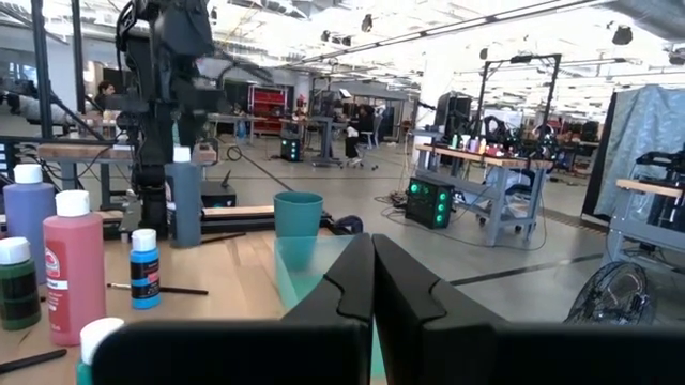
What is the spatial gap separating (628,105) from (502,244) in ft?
9.434

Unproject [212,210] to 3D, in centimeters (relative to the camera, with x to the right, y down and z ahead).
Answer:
(-32.4, 5.1, 87.4)

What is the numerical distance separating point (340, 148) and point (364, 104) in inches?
35.24

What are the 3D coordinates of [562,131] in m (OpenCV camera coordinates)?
(3.468, -0.920, 5.401)

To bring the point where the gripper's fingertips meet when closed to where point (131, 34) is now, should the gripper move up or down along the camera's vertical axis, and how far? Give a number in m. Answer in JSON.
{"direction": "up", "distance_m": 0.318}

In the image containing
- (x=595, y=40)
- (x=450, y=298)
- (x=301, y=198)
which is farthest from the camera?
(x=595, y=40)

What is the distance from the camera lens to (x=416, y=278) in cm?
7.5

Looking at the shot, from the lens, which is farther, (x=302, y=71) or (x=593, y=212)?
(x=302, y=71)

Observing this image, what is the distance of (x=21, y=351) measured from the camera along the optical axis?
0.356 metres

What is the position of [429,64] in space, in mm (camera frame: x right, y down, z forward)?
(1407, -1984, 5494)

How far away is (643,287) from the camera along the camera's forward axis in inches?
56.50

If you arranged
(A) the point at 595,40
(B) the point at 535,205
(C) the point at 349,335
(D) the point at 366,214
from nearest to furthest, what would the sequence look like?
(C) the point at 349,335, (B) the point at 535,205, (D) the point at 366,214, (A) the point at 595,40

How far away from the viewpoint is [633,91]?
14.459 ft

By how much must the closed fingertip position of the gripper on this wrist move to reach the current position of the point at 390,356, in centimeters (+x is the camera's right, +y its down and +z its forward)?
(0.1, 2.1, -2.7)

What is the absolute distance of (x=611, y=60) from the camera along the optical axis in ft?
16.718

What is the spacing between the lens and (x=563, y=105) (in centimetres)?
546.8

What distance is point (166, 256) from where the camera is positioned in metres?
0.600

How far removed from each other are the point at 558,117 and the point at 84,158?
20.026 feet

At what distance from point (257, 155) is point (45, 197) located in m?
5.451

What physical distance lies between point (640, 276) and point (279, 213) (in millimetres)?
1673

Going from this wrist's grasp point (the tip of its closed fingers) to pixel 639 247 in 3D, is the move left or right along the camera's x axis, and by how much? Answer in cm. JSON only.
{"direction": "right", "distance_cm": 238.0}

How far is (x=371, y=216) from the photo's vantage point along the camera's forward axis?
3.947m

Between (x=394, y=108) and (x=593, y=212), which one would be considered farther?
(x=394, y=108)

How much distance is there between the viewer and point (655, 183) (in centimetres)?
237.6

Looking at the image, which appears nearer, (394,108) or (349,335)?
(349,335)

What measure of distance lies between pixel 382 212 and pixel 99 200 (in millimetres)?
2797

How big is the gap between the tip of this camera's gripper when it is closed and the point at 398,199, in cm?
444.1
